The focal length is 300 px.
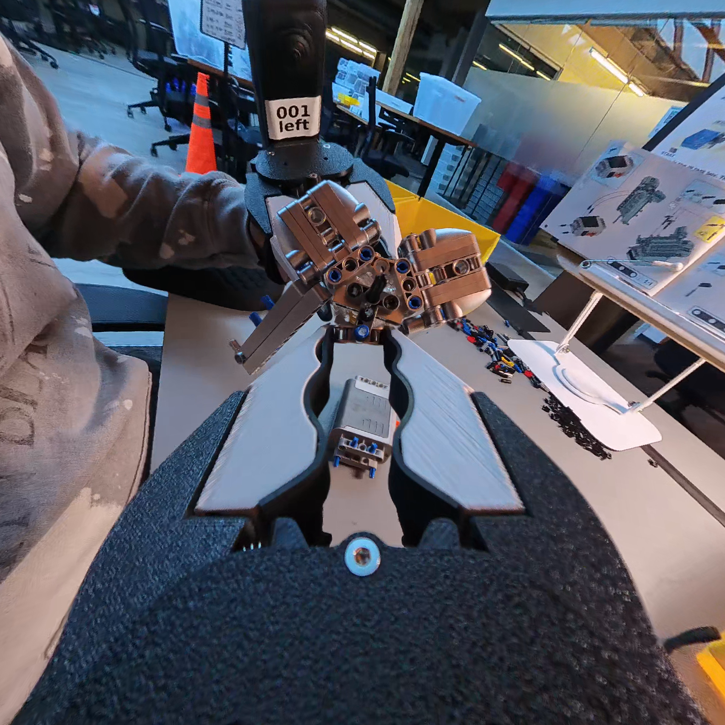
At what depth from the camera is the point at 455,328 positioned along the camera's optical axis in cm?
51.5

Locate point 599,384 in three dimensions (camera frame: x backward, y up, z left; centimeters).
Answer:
(-52.2, -3.7, -40.7)

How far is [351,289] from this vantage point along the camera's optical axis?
131mm

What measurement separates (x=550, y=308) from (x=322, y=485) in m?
2.71

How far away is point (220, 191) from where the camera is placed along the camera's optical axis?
0.29m

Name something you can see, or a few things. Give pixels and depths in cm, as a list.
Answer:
- white stand (588, 396): 47.4 cm
- grey motor box (364, 415): 27.1 cm

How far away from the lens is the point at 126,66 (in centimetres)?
492.1

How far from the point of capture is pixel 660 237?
0.37 m

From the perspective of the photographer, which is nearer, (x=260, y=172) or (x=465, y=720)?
(x=465, y=720)

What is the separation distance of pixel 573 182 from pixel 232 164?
13.387 feet

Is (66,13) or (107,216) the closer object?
(107,216)

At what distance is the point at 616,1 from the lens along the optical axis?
322.7 cm

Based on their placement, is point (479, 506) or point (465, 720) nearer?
point (465, 720)

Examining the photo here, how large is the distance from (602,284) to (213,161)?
9.183 feet

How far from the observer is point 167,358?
0.29m

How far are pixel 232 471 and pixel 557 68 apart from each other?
636.0 centimetres

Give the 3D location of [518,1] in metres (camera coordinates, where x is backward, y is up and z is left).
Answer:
(-4.195, 4.981, -2.148)

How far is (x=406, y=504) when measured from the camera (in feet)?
0.25
